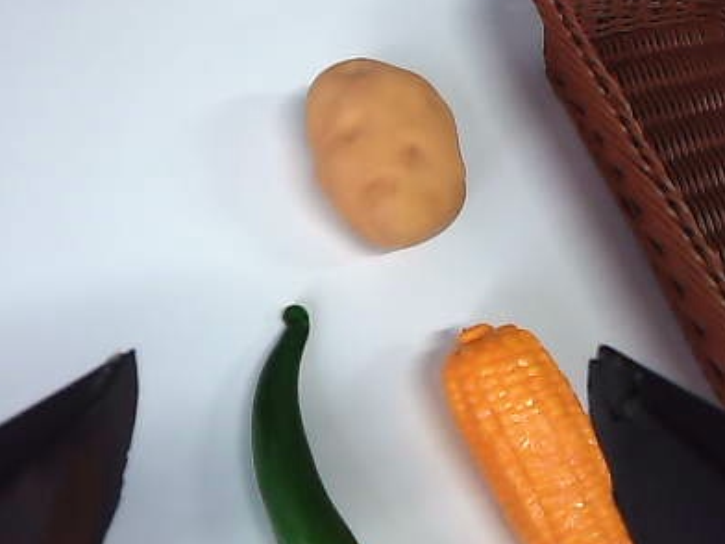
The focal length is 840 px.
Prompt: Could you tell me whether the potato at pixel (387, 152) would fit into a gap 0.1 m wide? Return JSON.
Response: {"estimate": true}

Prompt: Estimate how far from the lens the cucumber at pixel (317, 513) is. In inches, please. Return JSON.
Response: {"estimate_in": 11.4}

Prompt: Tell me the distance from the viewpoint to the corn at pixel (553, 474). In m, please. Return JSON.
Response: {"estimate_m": 0.302}

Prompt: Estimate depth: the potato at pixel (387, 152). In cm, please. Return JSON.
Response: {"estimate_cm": 34.6}

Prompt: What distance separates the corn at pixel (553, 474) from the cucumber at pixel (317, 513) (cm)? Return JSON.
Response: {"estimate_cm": 8.6}

